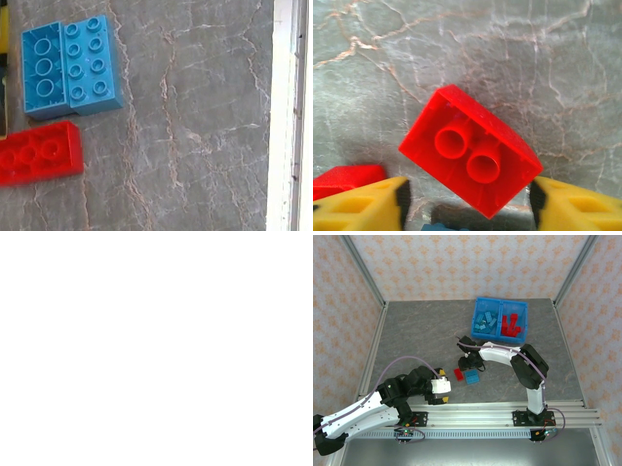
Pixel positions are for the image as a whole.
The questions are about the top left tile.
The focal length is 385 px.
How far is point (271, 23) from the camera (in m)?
0.248
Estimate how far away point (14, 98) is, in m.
0.295
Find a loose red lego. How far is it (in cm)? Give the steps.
Location: (34, 153)
Edges: (28, 130), (38, 181)
Span in pixels = sqrt((38 - 28)^2 + (181 - 130)^2) = 52 px
Real span ≈ 3.4 cm
Distance from the camera = focal length * real span / span in pixels = 385 * 3.4 / 52 = 25.2 cm
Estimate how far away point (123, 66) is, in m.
0.273
